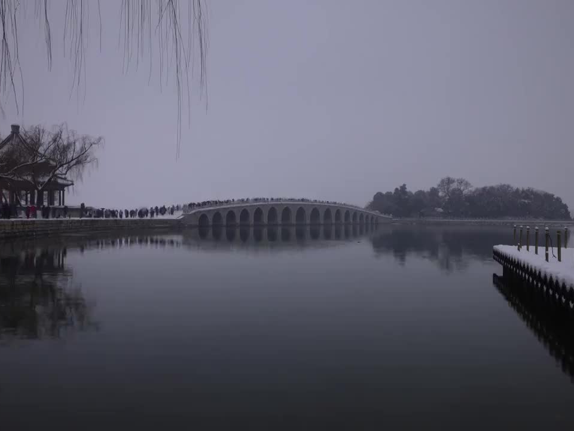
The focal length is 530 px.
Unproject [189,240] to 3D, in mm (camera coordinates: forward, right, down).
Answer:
(38634, -7103, 1855)

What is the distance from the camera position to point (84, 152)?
140 feet

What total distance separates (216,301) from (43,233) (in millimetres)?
26232

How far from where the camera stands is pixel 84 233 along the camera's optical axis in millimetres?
41483

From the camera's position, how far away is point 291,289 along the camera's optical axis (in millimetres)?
16098

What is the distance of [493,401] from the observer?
667 centimetres

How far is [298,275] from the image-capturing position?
19.8 m

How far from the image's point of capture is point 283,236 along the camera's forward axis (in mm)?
49501

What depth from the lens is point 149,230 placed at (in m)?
52.2

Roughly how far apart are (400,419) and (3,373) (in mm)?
5232

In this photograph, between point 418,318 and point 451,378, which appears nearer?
point 451,378

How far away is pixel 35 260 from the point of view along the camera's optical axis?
20.4 metres

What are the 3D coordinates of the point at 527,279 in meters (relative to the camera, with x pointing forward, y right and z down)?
(15.70, 7.06, 1.89)

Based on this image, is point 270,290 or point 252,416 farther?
point 270,290

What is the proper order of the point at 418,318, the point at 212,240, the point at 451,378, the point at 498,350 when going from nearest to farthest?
the point at 451,378 → the point at 498,350 → the point at 418,318 → the point at 212,240

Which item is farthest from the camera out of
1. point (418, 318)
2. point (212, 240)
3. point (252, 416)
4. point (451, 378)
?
point (212, 240)

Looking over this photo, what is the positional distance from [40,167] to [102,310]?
3189 centimetres

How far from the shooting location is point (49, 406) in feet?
20.1

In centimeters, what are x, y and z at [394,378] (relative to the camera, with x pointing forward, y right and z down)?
(752, 151, 230)

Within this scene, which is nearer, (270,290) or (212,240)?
(270,290)

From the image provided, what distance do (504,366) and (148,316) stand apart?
278 inches

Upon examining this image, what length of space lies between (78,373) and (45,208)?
36996 millimetres

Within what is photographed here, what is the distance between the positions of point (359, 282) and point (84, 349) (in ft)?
36.7
